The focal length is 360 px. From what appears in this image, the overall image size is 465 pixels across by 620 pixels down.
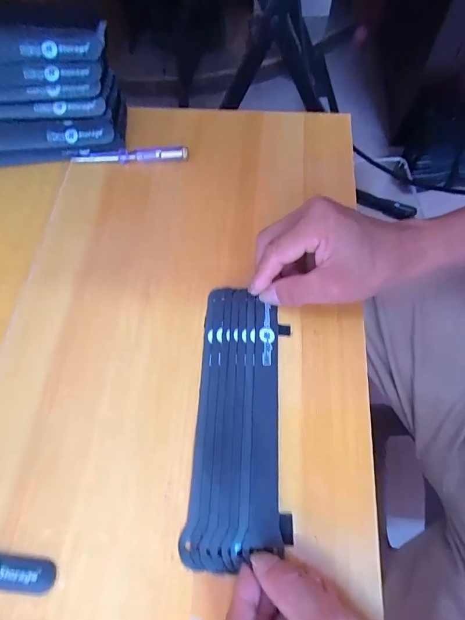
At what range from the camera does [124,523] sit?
24.6 centimetres

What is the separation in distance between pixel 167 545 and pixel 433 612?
0.233 m

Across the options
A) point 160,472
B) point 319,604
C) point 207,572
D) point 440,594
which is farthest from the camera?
point 440,594

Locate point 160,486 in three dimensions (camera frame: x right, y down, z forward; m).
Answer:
(-0.050, 0.124, 0.254)

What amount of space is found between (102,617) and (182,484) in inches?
3.45

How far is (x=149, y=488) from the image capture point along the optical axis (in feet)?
0.834

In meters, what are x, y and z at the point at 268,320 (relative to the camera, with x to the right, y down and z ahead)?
(0.029, 0.009, 0.297)

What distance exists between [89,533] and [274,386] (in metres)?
0.161

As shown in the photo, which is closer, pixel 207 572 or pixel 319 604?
pixel 319 604

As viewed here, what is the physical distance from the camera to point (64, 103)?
0.331m

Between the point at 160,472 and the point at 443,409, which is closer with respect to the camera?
the point at 160,472

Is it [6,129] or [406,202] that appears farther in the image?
[406,202]

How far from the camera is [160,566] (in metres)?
0.234

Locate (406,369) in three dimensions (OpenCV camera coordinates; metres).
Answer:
(0.182, 0.062, 0.378)

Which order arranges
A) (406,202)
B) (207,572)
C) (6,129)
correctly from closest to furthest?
(207,572) → (6,129) → (406,202)

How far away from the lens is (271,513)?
0.244m

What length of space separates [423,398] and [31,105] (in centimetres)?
47.5

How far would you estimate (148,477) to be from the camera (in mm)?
258

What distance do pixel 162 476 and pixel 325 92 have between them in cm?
83.2

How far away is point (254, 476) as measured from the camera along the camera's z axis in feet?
0.841

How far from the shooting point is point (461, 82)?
88.4 cm

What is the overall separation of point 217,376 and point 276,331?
6.1 cm

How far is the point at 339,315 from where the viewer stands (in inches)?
11.66
